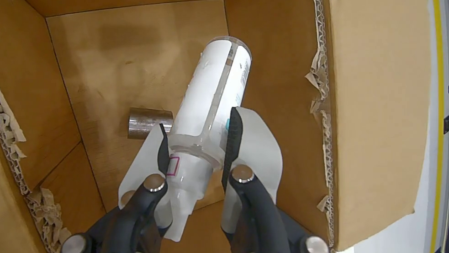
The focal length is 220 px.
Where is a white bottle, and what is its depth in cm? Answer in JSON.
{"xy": [198, 133], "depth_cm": 11.5}
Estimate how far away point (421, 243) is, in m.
1.83
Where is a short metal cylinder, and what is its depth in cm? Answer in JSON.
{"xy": [141, 120], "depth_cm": 25.3}
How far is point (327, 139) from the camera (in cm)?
19.5
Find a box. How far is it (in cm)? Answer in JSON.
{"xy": [76, 0], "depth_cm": 21.3}
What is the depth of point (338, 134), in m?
0.19
